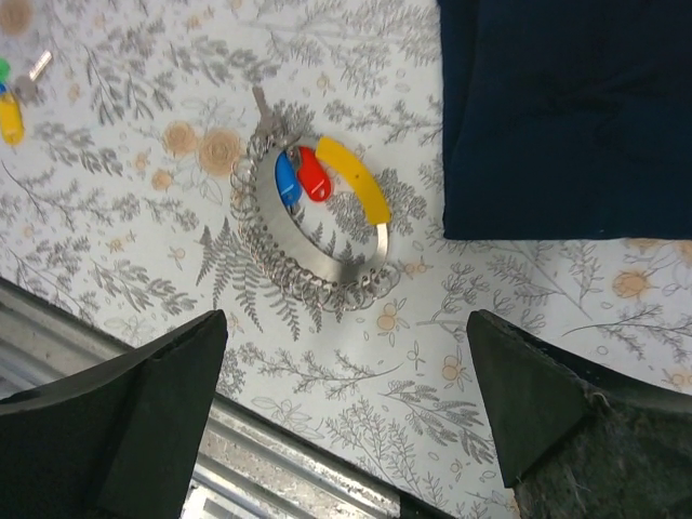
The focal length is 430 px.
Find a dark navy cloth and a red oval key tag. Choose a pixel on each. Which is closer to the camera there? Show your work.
Dark navy cloth: pixel (568, 129), depth ≈ 25.6 cm
Red oval key tag: pixel (314, 177), depth ≈ 32.2 cm
Compare the depths: 25.6 < 32.2
Closer: dark navy cloth
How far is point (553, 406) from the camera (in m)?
0.089
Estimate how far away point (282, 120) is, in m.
0.337
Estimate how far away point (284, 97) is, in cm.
33.8
